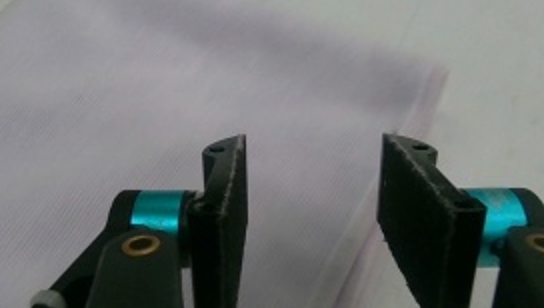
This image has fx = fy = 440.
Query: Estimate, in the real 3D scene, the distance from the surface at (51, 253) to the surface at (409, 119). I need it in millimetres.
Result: 146 millimeters
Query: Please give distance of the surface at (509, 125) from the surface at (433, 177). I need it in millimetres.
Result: 117 millimeters
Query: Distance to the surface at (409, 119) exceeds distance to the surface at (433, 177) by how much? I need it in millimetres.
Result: 99 millimeters
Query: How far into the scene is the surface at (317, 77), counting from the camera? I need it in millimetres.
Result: 197 millimeters
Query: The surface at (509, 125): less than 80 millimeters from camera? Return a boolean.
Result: false
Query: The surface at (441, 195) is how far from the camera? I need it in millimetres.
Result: 74 millimeters
